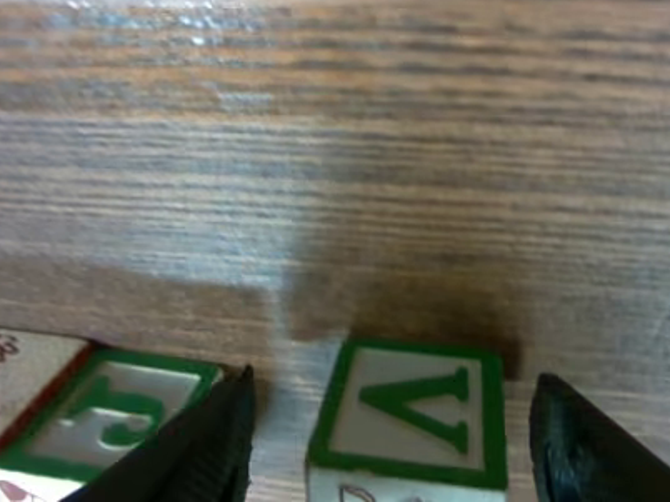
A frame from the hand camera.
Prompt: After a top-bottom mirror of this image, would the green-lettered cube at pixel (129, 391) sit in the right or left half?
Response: Left.

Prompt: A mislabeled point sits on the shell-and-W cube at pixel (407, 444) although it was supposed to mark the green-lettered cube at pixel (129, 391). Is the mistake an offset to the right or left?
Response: Right.

